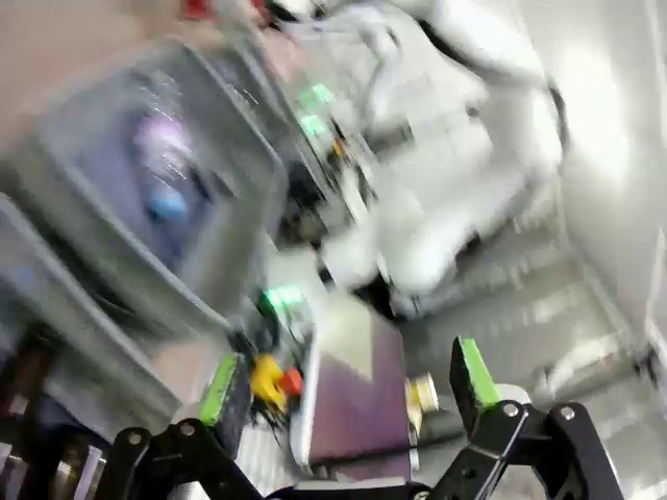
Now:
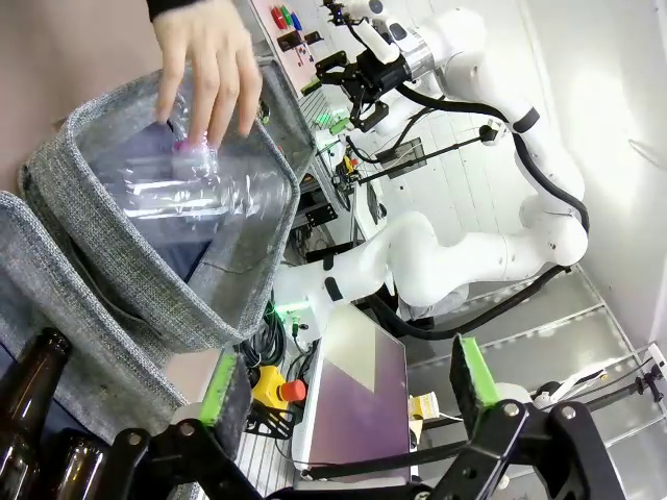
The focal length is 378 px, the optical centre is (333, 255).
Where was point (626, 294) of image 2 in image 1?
[621, 276]
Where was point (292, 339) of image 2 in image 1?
[286, 328]
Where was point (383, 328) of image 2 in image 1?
[377, 314]
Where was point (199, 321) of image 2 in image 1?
[186, 309]
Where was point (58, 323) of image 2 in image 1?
[48, 319]
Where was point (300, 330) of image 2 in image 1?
[294, 319]
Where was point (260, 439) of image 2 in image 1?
[257, 430]
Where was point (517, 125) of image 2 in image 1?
moved
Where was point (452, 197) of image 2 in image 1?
[444, 183]
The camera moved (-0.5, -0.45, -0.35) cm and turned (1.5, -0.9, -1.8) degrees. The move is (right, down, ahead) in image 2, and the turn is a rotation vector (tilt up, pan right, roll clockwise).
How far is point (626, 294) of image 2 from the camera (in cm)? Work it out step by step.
Match in image 1: (621, 276)
Lens distortion: too large to triangulate
Depth ≈ 239.8 cm
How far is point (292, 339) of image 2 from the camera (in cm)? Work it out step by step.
Match in image 1: (286, 328)
Lens distortion: small
With the camera's turn undone = (286, 328) rotated by (-1.5, 0.9, 1.8) degrees = (289, 337)
Shift in x = 289 - 292 = -3 px, too small to triangulate
Depth ≈ 84.3 cm
